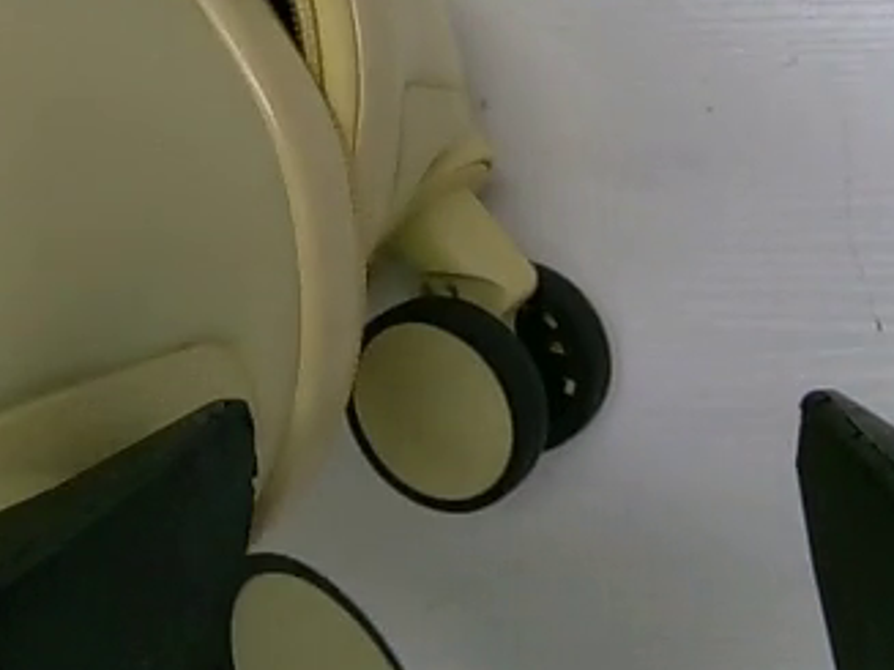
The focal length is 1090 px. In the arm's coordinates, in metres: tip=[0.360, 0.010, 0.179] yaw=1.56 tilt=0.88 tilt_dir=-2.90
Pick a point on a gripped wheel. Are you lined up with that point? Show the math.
Gripped wheel: at (561, 326)
Where the gripper would land if lowered vertically: (705, 329)
Error right in the image ≈ -0.035 m
Error up in the image ≈ 0.002 m
Image right, in the arm's axes = (cos(yaw), sin(yaw)) = (cos(1.56), sin(1.56)) = (0.011, 1.000)
Image up, in the arm's axes = (-sin(yaw), cos(yaw)) = (-1.000, 0.011)
Move = error right × image right + error up × image up = -0.035 × (0.011, 1.000) + 0.002 × (-1.000, 0.011) = (-0.002, -0.035) m
Goal = tip + move = (0.360, 0.010) + (-0.002, -0.035) = (0.358, -0.025) m
Length of the move = √((-0.002)² + (-0.035)²) = 0.035 m
Lined up (within 0.02 m)? 0.035 ≥ 0.02, so no
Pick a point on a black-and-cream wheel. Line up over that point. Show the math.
Black-and-cream wheel: at (452, 419)
Where the gripper would land if lowered vertically: (705, 329)
Error right in the image ≈ -0.052 m
Error up in the image ≈ -0.019 m
Image right, in the arm's axes = (cos(yaw), sin(yaw)) = (cos(1.56), sin(1.56)) = (0.011, 1.000)
Image up, in the arm's axes = (-sin(yaw), cos(yaw)) = (-1.000, 0.011)
Move = error right × image right + error up × image up = -0.052 × (0.011, 1.000) + (-0.019) × (-1.000, 0.011) = (0.018, -0.052) m
Goal = tip + move = (0.360, 0.010) + (0.018, -0.052) = (0.378, -0.042) m
Length of the move = √(0.018² + (-0.052)²) = 0.055 m
Lined up before moving (within 0.02 m)? 0.055 ≥ 0.02, so no
